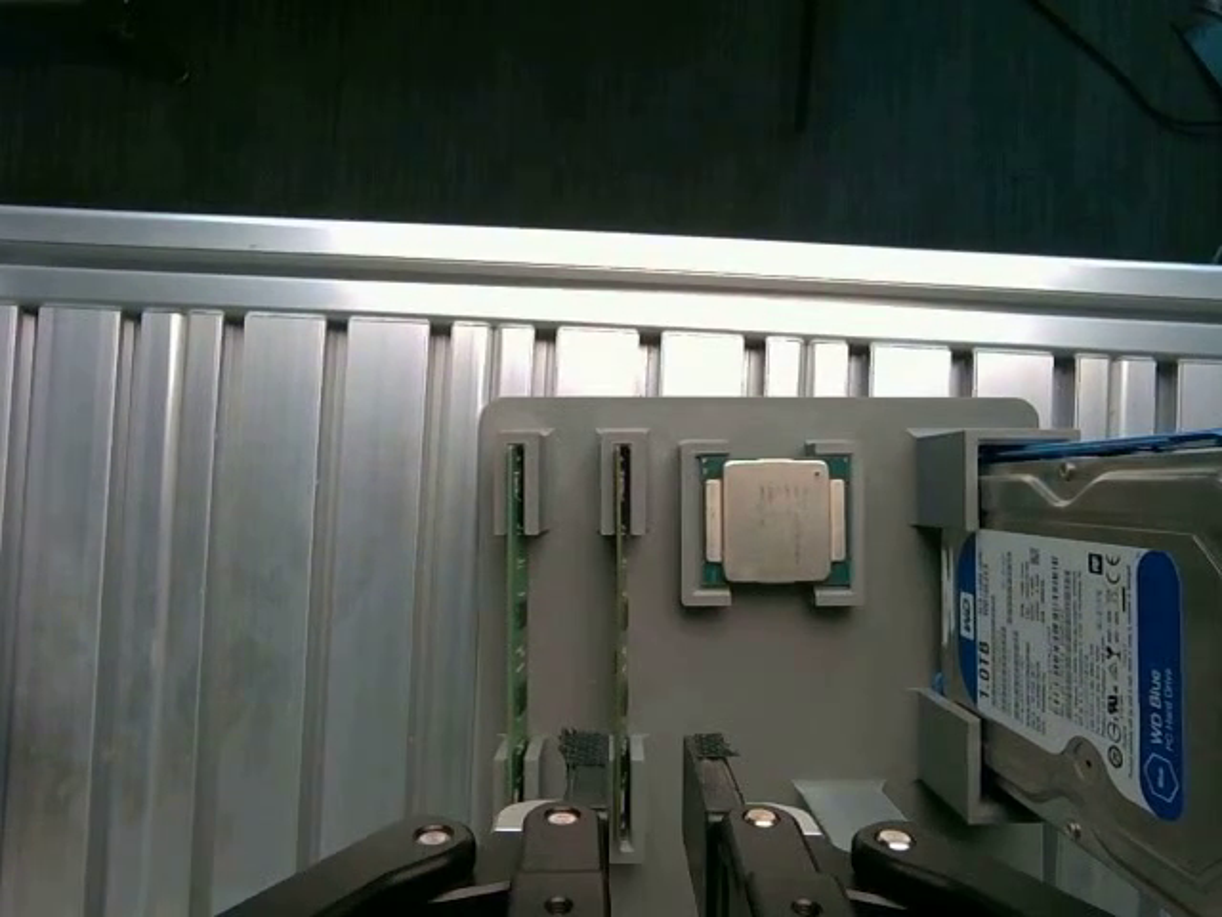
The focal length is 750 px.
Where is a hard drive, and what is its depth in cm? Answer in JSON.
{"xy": [1083, 591], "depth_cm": 19.0}
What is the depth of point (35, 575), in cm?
28.2
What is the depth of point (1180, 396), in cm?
28.8
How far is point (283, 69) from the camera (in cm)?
113.5
